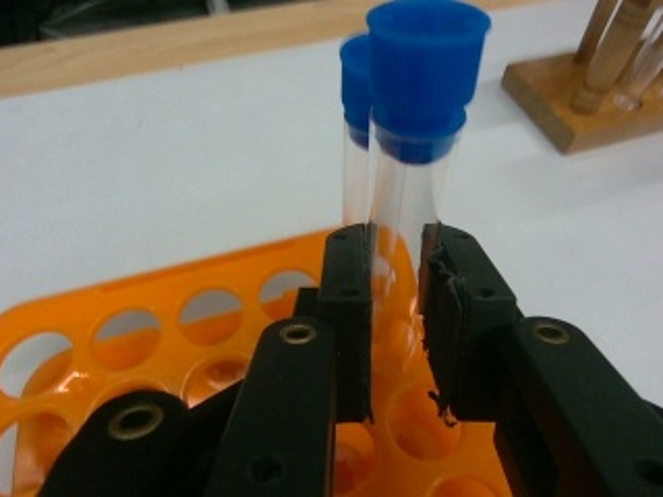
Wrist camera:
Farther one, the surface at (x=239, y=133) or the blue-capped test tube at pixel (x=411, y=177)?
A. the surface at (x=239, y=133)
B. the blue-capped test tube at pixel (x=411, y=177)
A.

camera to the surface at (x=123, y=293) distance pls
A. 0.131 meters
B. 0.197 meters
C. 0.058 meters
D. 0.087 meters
A.

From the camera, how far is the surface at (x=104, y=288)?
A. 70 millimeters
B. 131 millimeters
B.

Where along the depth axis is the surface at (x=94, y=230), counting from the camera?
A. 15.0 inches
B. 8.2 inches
B.

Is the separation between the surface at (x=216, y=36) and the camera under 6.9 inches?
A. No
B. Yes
A.

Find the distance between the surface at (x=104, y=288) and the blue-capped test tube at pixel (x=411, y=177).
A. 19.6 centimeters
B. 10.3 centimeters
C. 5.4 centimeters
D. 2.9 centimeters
B.

